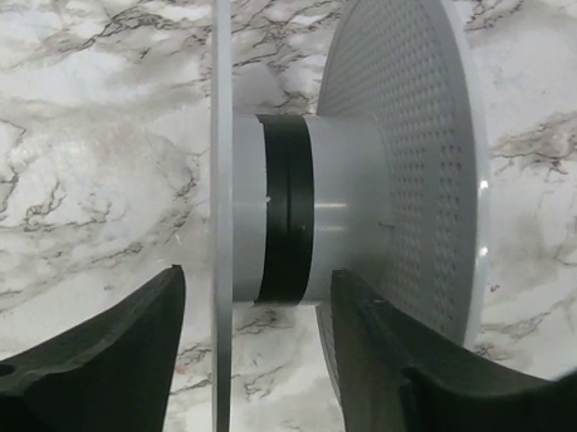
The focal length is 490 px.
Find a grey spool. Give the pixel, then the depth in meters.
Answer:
(392,165), 0.173 meters

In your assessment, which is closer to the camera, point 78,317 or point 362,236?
point 362,236

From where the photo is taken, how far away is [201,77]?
301mm

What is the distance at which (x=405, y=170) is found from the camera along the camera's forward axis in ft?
0.535

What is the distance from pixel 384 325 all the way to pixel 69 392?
58mm

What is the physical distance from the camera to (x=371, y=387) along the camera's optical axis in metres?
0.094

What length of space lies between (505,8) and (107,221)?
0.969ft

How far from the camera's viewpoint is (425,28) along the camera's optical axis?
14.8cm

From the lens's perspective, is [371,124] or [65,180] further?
[65,180]

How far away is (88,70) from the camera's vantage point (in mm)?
290

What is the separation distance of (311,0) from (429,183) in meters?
0.208

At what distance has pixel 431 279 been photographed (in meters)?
0.142

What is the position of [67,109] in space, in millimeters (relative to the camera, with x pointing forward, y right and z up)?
(290, -131, 63)

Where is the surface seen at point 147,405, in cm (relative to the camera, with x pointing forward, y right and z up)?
(10.3, -3.0, -4.0)

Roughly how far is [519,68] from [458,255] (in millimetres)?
260

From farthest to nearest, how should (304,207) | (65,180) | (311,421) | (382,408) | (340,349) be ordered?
1. (311,421)
2. (65,180)
3. (304,207)
4. (340,349)
5. (382,408)

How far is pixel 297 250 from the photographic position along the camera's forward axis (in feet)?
0.575

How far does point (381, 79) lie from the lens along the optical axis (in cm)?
18.1
